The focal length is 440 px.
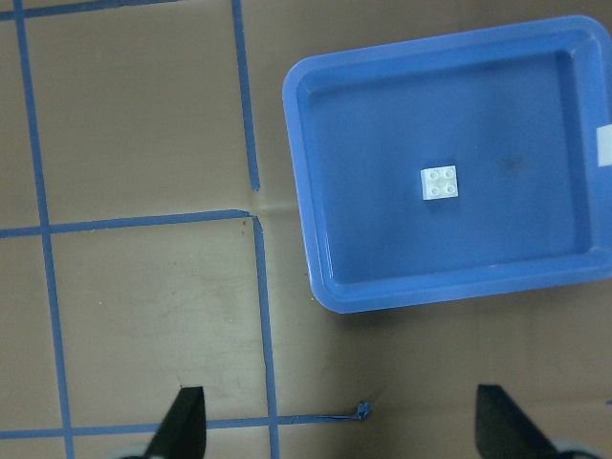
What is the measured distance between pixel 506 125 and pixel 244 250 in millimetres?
315

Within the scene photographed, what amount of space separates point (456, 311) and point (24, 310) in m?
0.491

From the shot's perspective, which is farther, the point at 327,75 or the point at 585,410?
the point at 585,410

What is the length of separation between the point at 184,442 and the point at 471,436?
0.471 m

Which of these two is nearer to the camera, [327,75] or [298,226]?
[327,75]

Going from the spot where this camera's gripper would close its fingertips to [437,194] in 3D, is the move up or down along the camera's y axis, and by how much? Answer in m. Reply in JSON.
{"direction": "up", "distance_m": 0.094}

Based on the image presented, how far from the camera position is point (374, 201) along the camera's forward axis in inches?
19.08

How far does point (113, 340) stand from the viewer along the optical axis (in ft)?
1.660

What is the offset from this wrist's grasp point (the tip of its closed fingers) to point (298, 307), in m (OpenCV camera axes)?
(-0.025, 0.030, 0.336)

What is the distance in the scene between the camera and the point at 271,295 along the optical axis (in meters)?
0.496

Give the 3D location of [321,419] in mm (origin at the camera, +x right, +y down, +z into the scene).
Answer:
(13, 217, 504)

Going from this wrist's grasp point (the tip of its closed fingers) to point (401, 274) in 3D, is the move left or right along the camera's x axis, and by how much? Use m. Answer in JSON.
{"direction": "right", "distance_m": 0.089}

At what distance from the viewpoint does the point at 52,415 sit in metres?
0.514

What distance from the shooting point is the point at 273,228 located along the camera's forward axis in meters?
0.491

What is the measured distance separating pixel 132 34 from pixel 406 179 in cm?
33.9

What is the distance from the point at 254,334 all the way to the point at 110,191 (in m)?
0.227

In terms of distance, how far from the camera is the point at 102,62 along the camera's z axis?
1.592ft

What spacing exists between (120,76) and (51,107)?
8.6 cm

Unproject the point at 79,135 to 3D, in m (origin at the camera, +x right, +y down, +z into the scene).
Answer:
(-0.256, -0.104, 0.491)

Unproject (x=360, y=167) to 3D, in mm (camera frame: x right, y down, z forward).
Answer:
(54, -66, 483)

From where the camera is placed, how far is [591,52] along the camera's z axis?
0.449 meters

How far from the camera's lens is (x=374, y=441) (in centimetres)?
50.3

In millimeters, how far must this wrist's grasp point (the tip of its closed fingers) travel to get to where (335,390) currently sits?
363

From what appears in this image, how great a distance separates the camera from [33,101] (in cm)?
49.1
